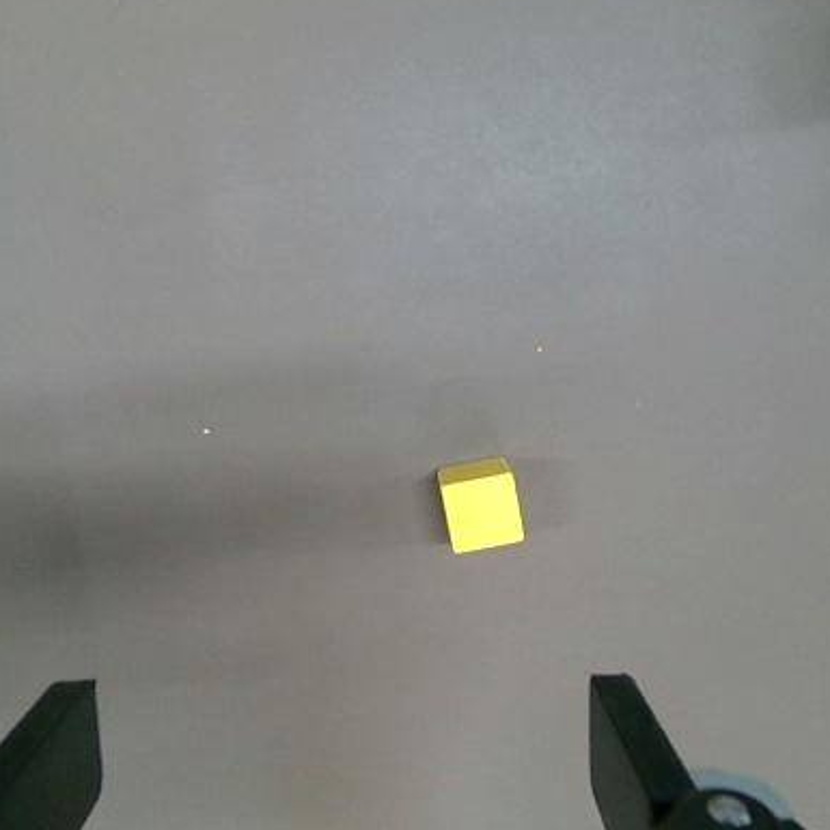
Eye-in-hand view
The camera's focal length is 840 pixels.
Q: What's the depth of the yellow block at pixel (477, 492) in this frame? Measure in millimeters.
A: Approximately 564 mm.
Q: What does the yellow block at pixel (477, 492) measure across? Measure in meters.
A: I'd say 0.049 m.
